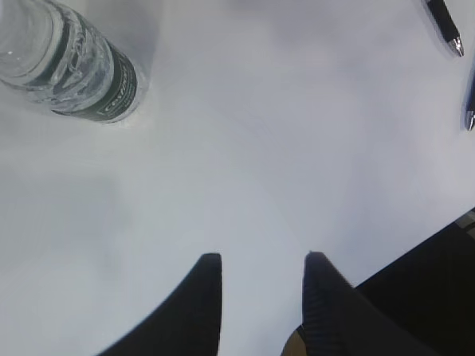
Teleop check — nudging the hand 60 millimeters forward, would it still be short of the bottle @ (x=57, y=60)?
Yes
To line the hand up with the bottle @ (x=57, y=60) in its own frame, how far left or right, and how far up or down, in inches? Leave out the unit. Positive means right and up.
(-4.3, 2.2)
